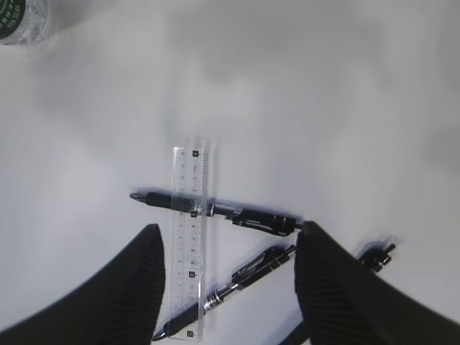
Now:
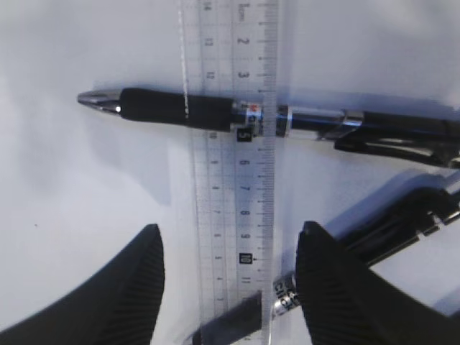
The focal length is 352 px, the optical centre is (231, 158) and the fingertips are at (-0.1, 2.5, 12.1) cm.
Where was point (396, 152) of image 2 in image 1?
[257, 227]
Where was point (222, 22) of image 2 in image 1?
[187, 171]
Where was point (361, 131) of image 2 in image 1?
[240, 216]
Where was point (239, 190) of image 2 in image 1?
[190, 239]
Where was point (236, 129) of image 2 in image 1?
[190, 211]
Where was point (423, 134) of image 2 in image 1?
[266, 219]
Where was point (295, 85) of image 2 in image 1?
[218, 196]
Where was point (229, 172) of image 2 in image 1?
[187, 230]
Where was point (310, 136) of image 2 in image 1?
[222, 217]
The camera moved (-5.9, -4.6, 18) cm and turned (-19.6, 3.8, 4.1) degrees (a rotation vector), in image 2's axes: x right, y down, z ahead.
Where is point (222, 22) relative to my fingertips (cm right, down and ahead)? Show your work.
In image 1: (187, 171)
Lens distortion: small
With the camera's turn undone = (187, 171) rotated by (19.6, -3.8, -4.1) degrees = (157, 51)
Shift in x = 157 − 222 = -65 px
Pixels from centre = 157 − 231 = -74 px
Depth = (focal length × move right − pixels from centre × move ahead) / shift = (352 × (-5.9) − (-74) × 18) / (-65) = (-2076.8 − (-1332)) / (-65) = -744.8 / (-65) = 11.5 cm
Right of the camera = (x − centre x) × depth / focal length = (222 − 231) × 11.5 / 352 = -0.3 cm
Down from the camera = (y − centre y) × depth / focal length = (22 − 158) × 11.5 / 352 = -4.4 cm
Offset = (right, down, depth) − fingertips = (-0.3, -4.4, 11.5) − (-0.1, 2.5, 12.1) = (-0.2, -6.9, -0.6) cm
Between the fingers? no
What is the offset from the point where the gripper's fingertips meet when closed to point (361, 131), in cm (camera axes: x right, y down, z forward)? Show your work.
In image 1: (240, 216)
Lens distortion: small
With the camera's turn undone = (240, 216) rotated by (19.6, -3.8, -4.1) degrees = (216, 94)
Shift in x = 216 − 361 = -145 px
Pixels from centre = 216 − 231 = -15 px
Depth = (focal length × move right − pixels from centre × move ahead) / shift = (352 × (-5.9) − (-15) × 18) / (-145) = (-2076.8 − (-270)) / (-145) = -1806.8 / (-145) = 12.5 cm
Right of the camera = (x − centre x) × depth / focal length = (361 − 231) × 12.5 / 352 = 4.6 cm
Down from the camera = (y − centre y) × depth / focal length = (131 − 158) × 12.5 / 352 = -1.0 cm
Offset = (right, down, depth) − fingertips = (4.6, -1.0, 12.5) − (-0.1, 2.5, 12.1) = (4.7, -3.5, 0.4) cm
Between the fingers? no
